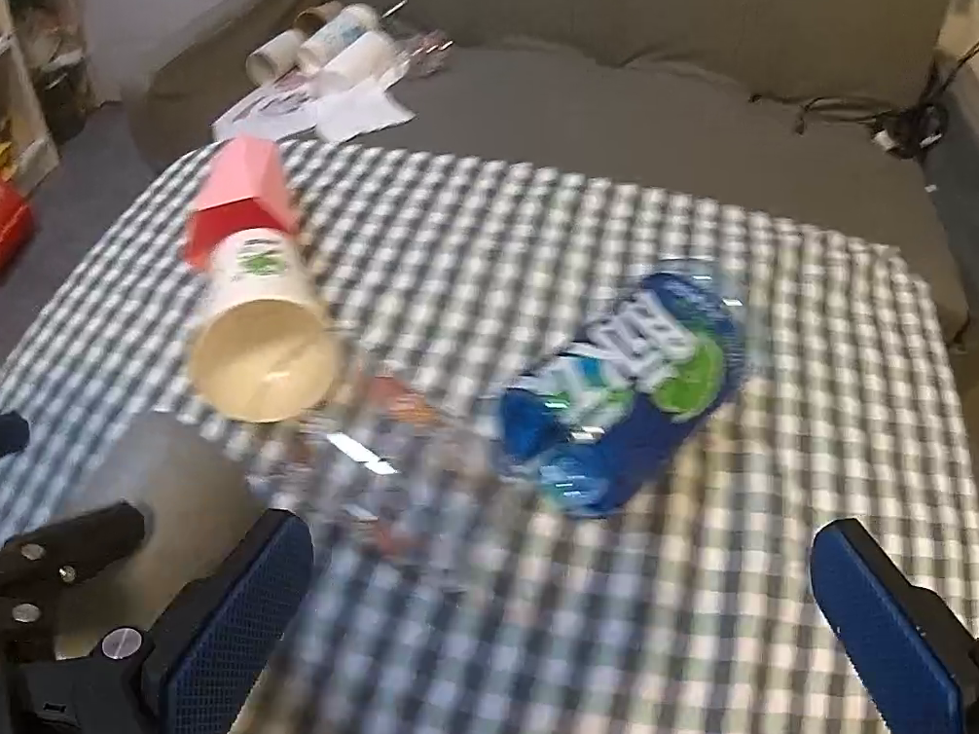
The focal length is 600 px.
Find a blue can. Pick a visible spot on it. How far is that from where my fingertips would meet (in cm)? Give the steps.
Where the fingertips would meet: pixel (570, 510), depth ~ 12.9 cm
Blue can: pixel (599, 418), depth ~ 20.4 cm
Ahead = object depth - fingertip depth = 20.4 - 12.9 = 7.5 cm
Right of the fingertips ~ 1.1 cm
Down from the fingertips ~ -1.1 cm
Distance = sqrt(ahead**2 + right**2 + down**2) = sqrt(7.5**2 + 1.1**2 + (-1.1)**2) = 7.7 cm
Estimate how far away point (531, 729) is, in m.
0.187
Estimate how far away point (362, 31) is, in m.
0.908
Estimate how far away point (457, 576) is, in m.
0.224
